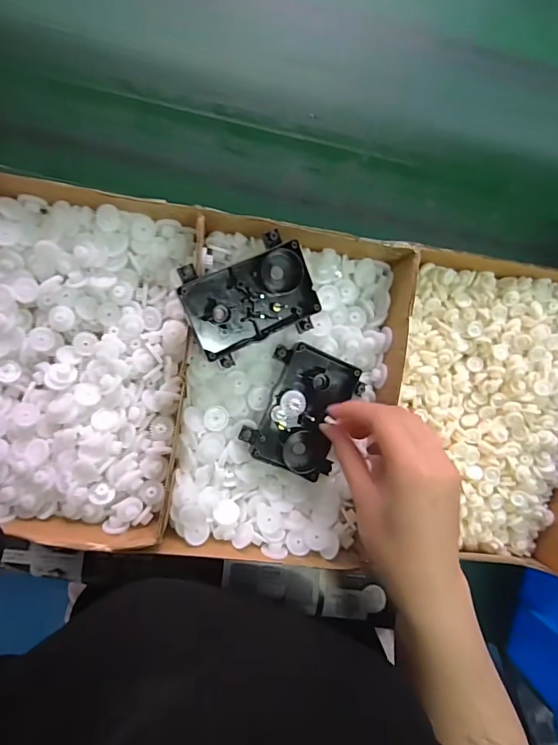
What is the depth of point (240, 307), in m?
0.32
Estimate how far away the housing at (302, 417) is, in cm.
35.8
